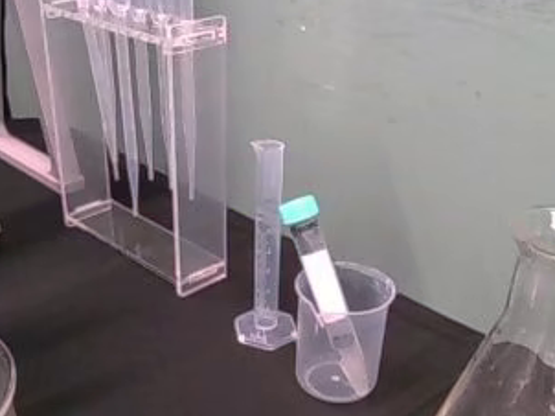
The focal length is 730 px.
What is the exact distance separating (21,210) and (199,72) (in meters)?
0.257

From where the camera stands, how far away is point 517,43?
70.1cm

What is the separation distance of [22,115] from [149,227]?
14.65 inches

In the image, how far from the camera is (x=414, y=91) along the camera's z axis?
800 millimetres

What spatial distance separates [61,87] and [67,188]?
8.6cm

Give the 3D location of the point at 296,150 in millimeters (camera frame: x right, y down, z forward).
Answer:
(23, -74, 960)

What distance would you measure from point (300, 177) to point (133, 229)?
1.327ft

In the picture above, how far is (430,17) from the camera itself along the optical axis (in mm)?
761

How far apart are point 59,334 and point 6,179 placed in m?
0.269

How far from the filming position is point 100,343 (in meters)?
0.464

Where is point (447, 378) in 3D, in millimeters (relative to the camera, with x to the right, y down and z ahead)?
(104, 105, 448)

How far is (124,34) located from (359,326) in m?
0.250

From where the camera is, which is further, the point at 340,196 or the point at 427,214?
the point at 340,196

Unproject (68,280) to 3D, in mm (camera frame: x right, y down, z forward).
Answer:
(-157, 54, 530)

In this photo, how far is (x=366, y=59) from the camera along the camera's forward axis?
836mm

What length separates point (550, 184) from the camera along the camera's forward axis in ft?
2.346

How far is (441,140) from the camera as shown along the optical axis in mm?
791

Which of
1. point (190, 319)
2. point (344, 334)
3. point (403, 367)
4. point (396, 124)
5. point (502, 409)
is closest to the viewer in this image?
point (502, 409)

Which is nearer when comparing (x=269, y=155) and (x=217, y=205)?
(x=269, y=155)

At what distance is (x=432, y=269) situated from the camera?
0.847 metres

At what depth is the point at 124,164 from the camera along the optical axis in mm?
621

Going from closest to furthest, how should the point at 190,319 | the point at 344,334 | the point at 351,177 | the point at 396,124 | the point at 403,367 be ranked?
the point at 344,334, the point at 403,367, the point at 190,319, the point at 396,124, the point at 351,177

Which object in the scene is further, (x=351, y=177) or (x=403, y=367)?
(x=351, y=177)
